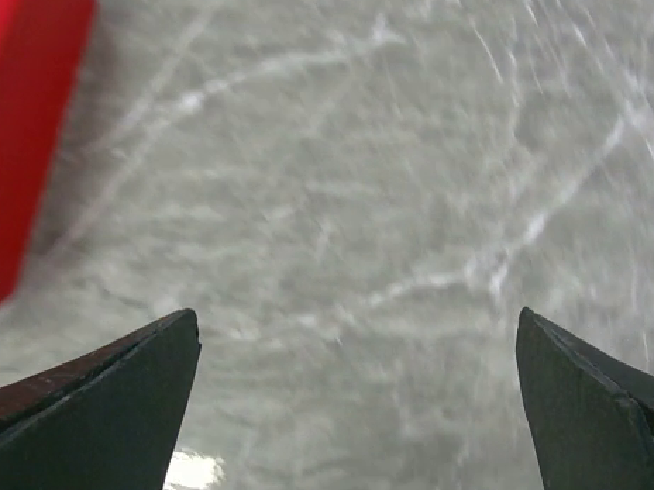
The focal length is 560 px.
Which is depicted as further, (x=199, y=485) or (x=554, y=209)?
(x=554, y=209)

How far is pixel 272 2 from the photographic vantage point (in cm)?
40.6

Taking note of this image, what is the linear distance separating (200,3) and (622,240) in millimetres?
324

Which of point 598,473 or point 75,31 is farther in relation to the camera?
point 75,31

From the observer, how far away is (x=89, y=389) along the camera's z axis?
9.8 centimetres

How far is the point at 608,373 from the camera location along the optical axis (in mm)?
94

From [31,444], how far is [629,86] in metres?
0.394

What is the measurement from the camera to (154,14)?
1.309 ft

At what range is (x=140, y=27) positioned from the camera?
15.46 inches

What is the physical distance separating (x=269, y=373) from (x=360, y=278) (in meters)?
0.067

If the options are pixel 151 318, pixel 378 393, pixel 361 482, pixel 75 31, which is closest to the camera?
pixel 361 482

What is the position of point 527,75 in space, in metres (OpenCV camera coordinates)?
(0.135, -0.114, 0.364)

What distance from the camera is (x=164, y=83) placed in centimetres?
36.3

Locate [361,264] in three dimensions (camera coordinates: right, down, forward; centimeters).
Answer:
(1.8, 1.0, 29.1)

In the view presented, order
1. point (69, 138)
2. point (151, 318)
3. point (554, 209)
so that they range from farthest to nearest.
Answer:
point (69, 138)
point (554, 209)
point (151, 318)

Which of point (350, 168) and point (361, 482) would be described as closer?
point (361, 482)

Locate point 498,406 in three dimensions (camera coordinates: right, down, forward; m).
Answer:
(0.079, 0.075, 0.250)

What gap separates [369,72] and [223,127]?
0.339 feet

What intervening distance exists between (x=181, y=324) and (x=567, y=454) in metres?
0.094

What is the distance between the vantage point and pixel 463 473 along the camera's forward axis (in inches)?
9.25

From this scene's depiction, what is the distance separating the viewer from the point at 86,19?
38.5 cm

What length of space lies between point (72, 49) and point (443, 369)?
30.1 centimetres

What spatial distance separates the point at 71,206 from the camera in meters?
0.314
